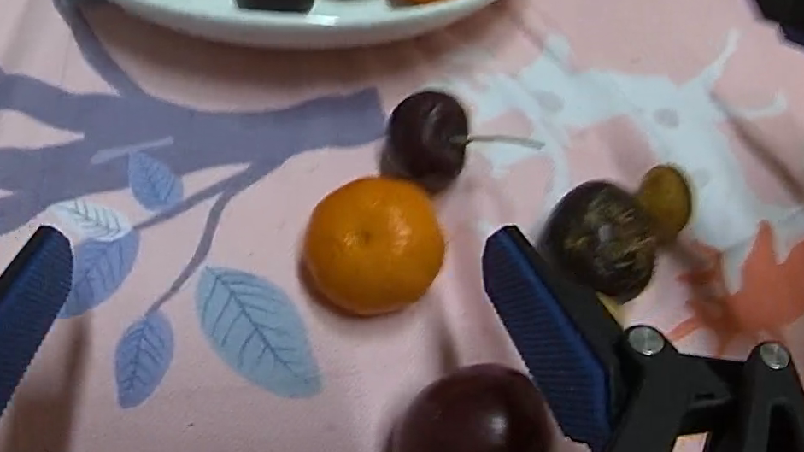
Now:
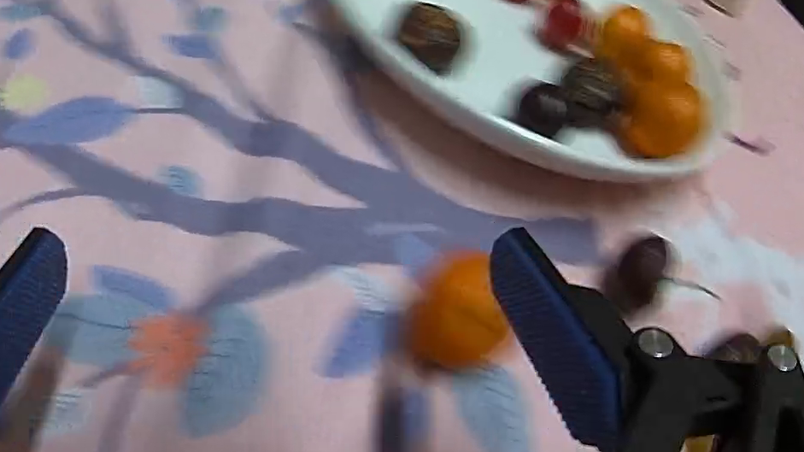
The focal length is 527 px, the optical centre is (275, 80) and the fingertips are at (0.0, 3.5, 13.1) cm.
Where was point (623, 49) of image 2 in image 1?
out of view
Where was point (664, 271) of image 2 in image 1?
[469, 130]
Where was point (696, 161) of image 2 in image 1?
out of view
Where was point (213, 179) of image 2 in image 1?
out of view
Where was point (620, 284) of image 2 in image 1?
[403, 157]
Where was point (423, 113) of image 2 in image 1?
[150, 28]
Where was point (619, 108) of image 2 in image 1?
out of view
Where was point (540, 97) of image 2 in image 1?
out of view
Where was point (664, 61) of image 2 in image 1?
out of view
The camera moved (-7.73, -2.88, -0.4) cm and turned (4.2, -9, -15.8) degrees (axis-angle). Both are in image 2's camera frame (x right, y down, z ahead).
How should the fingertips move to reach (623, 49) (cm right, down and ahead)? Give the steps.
In image 1: out of view, so can't triangulate
Depth by eye ≈ 24.9 cm
Right of the camera ≈ 19.6 cm
Down from the camera ≈ -1.7 cm
Offset = (right, down, depth) - fingertips = (19.6, -1.7, 24.9) - (0.0, 3.5, 13.1) = (19.6, -5.2, 11.8) cm
If I closed now, would that point be between the fingertips? no
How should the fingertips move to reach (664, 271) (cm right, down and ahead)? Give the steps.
In image 1: (469, 130)
Lens distortion: too large to triangulate
Depth by eye ≈ 14.8 cm
Right of the camera ≈ 14.6 cm
Down from the camera ≈ 7.2 cm
Offset = (right, down, depth) - fingertips = (14.6, 7.2, 14.8) - (0.0, 3.5, 13.1) = (14.6, 3.7, 1.7) cm
If I closed now, would that point be between the fingertips? no
